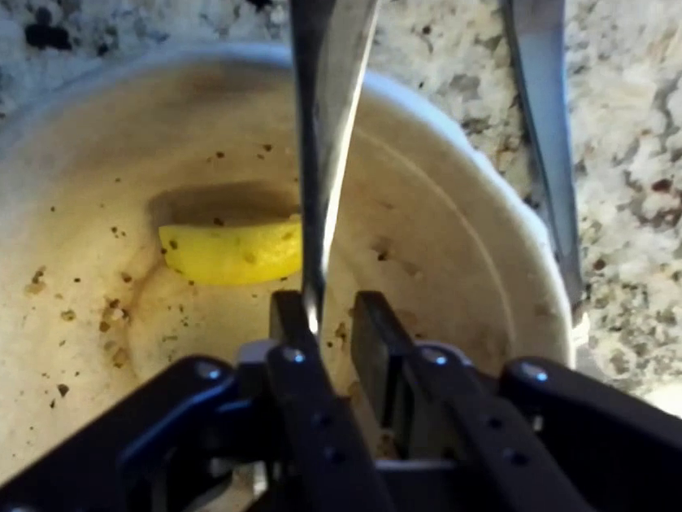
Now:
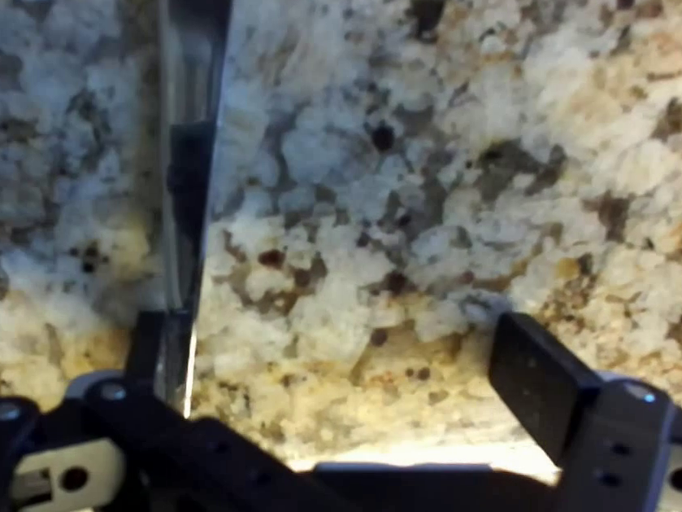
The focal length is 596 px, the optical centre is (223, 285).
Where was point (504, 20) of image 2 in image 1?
out of view
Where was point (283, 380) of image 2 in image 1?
[673, 276]
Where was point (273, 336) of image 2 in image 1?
[664, 243]
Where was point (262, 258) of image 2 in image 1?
[654, 186]
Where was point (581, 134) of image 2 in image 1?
out of view
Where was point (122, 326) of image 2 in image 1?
hidden
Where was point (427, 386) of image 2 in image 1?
out of view
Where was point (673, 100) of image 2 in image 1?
out of view
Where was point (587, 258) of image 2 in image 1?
out of view
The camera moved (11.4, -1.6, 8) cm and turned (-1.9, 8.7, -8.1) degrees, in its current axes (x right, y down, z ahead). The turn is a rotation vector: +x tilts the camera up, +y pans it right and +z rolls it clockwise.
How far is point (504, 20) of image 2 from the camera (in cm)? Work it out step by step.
Same point in image 1: out of view, so can't triangulate
Depth by eye: about 13.9 cm
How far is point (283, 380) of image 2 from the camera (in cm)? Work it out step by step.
Same point in image 1: (673, 276)
Lens distortion: small
Corrected for the turn = (673, 276) rotated by (1.9, -8.7, 8.1) degrees = (543, 310)
Parallax in x = 543 - 283 = 260 px
Pixels from centre = 543 - 223 = 320 px
Depth = (focal length * move right - pixels from centre * move ahead) / parallax = (596 * 11.4 - 320 * 8) / 260 = (6794.4 - 2560) / 260 = 4234.4 / 260 = 16.3 cm
